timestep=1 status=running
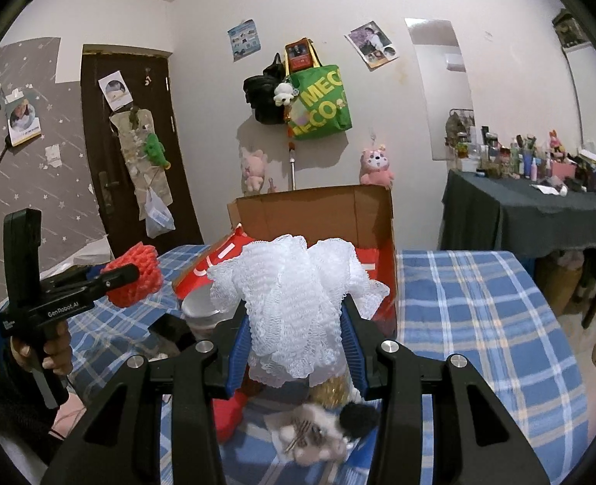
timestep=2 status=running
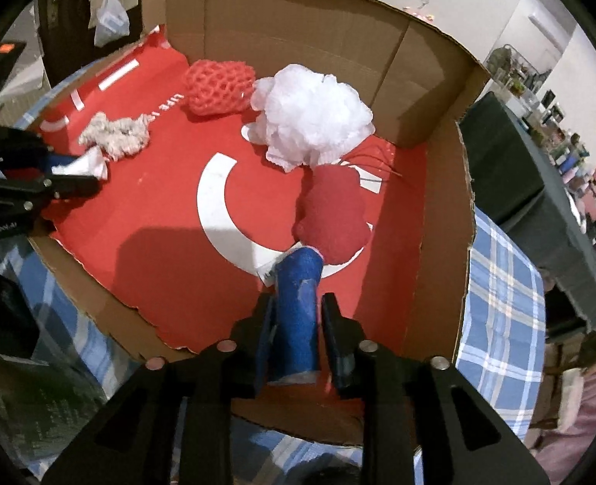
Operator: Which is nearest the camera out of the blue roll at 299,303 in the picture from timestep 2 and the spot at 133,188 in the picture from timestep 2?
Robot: the blue roll at 299,303 in the picture from timestep 2
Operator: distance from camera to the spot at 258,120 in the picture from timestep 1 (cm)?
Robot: 125.3 cm
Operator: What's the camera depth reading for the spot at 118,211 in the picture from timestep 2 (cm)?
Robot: 14.1 cm
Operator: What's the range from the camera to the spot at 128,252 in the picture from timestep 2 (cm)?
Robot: 13.1 cm
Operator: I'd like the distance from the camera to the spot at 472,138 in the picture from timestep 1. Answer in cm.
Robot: 97.3 cm
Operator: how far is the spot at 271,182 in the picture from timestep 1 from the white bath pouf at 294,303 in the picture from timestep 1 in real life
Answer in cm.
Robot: 146.6 cm
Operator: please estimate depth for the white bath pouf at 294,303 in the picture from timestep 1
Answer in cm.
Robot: 9.7 cm
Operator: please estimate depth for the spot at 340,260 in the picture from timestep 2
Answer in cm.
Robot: 14.2 cm
